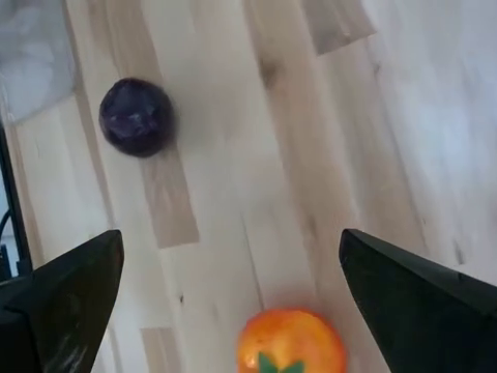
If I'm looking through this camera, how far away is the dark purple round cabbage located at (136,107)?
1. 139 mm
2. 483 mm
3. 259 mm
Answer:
3.
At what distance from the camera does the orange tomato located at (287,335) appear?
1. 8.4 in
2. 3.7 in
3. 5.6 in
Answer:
1.
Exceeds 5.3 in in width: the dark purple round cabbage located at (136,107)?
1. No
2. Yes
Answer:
1.
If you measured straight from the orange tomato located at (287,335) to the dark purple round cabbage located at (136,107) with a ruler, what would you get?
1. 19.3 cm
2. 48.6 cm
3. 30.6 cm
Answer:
1.
